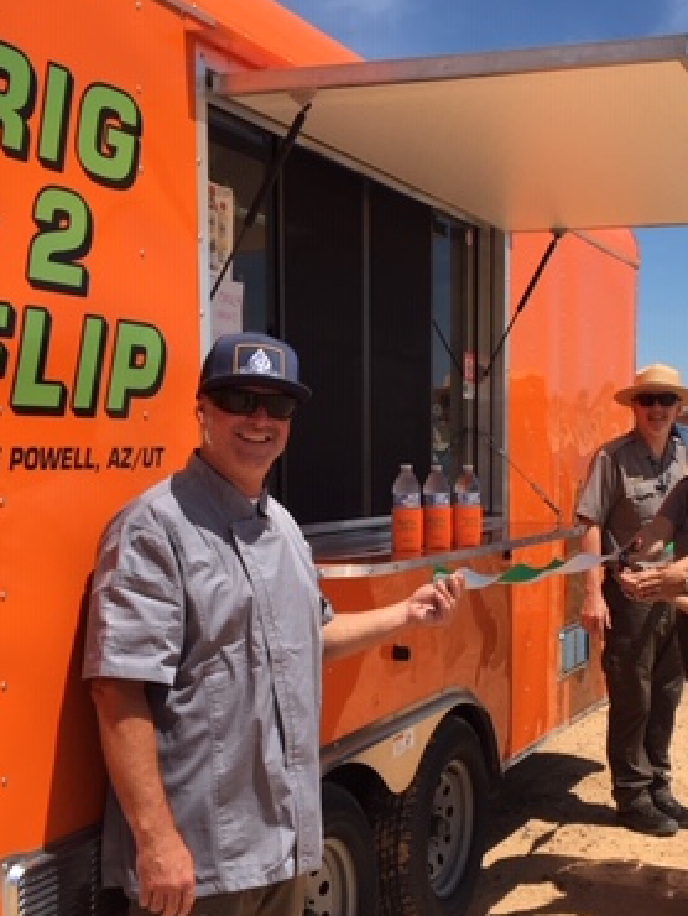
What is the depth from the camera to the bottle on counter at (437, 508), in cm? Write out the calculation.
Edges: (436, 462), (438, 552)
Physical size across the line of sight ≈ 31.4 cm
Apparent size = √((438 - 436)² + (552 - 462)²) = 90 px
Focal length ≈ 1150 px
Depth = focal length · physical size / apparent size = 1150 · 31.4 / 90 = 401.2 cm
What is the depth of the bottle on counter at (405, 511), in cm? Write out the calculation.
Edges: (407, 463), (406, 558)
Physical size across the line of sight ≈ 31.8 cm
Apparent size = √((407 - 406)² + (558 - 463)²) = 95 px
Depth = focal length · physical size / apparent size = 1150 · 31.8 / 95 = 384.9 cm
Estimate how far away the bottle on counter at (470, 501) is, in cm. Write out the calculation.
Edges: (467, 464), (467, 548)
Physical size across the line of sight ≈ 31.4 cm
Apparent size = 548 - 464 = 84 px
Depth = focal length · physical size / apparent size = 1150 · 31.4 / 84 = 429.9 cm
